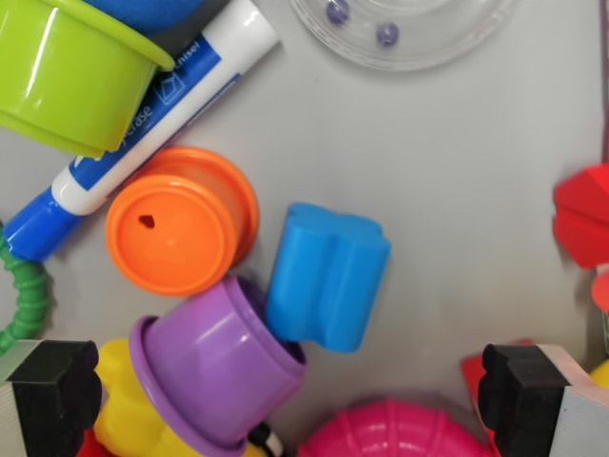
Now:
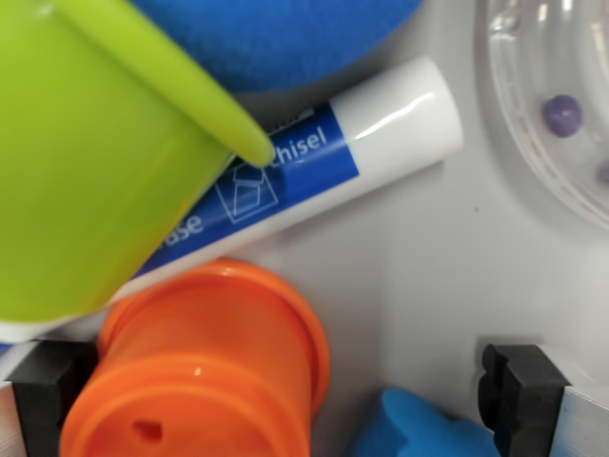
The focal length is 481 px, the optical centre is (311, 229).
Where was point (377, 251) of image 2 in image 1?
[264, 118]
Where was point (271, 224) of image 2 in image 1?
[188, 103]
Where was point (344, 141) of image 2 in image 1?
[212, 48]
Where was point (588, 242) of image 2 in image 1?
[384, 84]
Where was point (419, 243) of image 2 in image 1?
[286, 107]
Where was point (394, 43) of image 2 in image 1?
out of view
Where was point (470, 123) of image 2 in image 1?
[293, 29]
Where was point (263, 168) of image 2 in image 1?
[172, 71]
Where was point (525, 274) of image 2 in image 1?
[354, 112]
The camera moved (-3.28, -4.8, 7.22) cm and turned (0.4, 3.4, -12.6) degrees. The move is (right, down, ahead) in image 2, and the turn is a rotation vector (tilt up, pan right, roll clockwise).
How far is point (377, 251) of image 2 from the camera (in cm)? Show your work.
Same point in image 1: (264, 118)
Lens distortion: small
Without the rotation = (264, 118) rotated by (-0.4, -3.4, 12.6) degrees = (261, 110)
Disparity in y = 110 − 251 = -141 px
Pixels from centre = 110 − 229 = -119 px
Depth = (focal length × move down − pixels from centre × move ahead) / disparity = (481 × (-4.8) − (-119) × 7.22) / (-141) = (-2308.8 − (-859.18)) / (-141) = -1449.62 / (-141) = 10.3 cm
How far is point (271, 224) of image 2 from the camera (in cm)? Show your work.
Same point in image 1: (188, 103)
Lens distortion: small
Without the rotation = (188, 103) rotated by (-0.4, -3.4, 12.6) degrees = (188, 77)
Disparity in y = 77 − 224 = -147 px
Pixels from centre = 77 − 229 = -152 px
Depth = (focal length × move down − pixels from centre × move ahead) / disparity = (481 × (-4.8) − (-152) × 7.22) / (-147) = (-2308.8 − (-1097.44)) / (-147) = -1211.36 / (-147) = 8.2 cm
